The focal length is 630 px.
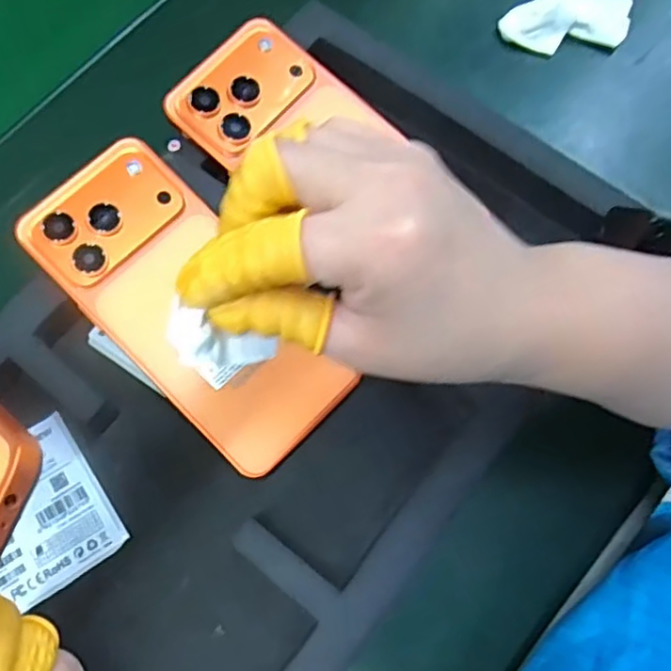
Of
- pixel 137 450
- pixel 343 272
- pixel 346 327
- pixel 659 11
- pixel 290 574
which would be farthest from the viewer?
pixel 659 11

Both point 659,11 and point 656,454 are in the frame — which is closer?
point 656,454

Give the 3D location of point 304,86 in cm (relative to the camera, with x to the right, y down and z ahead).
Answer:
(-1.7, -12.6, 32.9)

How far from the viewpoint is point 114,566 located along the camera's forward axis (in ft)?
0.89

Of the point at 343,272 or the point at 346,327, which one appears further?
the point at 346,327

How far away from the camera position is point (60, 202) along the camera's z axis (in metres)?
0.29

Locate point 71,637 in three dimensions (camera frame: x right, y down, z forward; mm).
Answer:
(-115, 131, 258)

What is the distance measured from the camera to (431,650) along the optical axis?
282 millimetres

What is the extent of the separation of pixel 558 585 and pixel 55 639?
0.22 meters

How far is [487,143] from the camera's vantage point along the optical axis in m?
0.34

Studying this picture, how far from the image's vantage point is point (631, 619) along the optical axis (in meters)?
0.21

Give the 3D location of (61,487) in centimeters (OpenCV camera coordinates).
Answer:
(-12.7, 7.0, 28.1)

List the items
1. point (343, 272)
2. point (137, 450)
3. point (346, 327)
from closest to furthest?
point (343, 272), point (346, 327), point (137, 450)

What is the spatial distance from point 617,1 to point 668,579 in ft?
1.12

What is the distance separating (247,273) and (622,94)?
0.999 feet

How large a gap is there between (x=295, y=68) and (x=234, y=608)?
0.868ft

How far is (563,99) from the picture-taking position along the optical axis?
38.4 cm

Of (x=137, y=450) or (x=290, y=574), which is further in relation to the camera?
(x=137, y=450)

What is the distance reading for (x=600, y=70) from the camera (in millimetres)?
393

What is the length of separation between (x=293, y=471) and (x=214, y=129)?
0.560ft

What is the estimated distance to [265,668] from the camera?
26.1 cm

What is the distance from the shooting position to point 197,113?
0.32 meters

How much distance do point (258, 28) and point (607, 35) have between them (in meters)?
0.21
